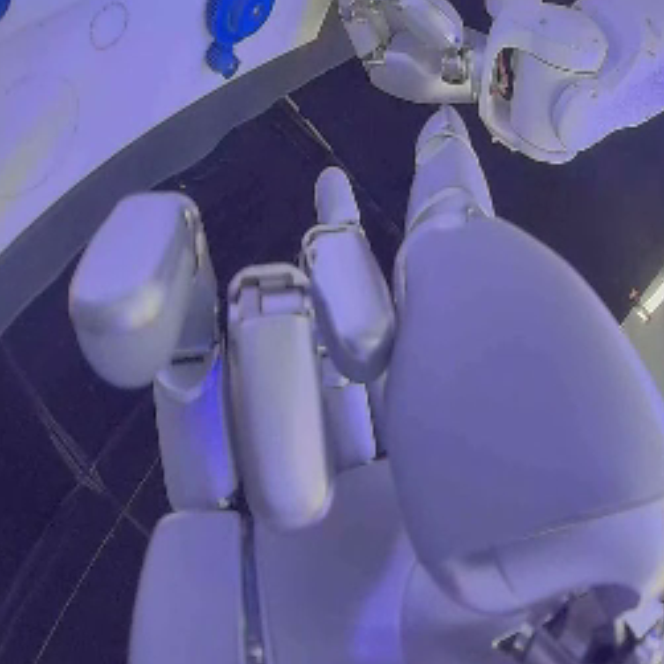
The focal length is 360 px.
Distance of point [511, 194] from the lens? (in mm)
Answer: It's roughly 868 mm from the lens.
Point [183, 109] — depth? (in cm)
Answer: About 26.1 cm from the camera.
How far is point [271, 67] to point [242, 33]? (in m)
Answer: roughly 0.127 m
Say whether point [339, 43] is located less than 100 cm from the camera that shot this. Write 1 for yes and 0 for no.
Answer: 1
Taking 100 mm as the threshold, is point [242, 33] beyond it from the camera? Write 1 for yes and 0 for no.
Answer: 1
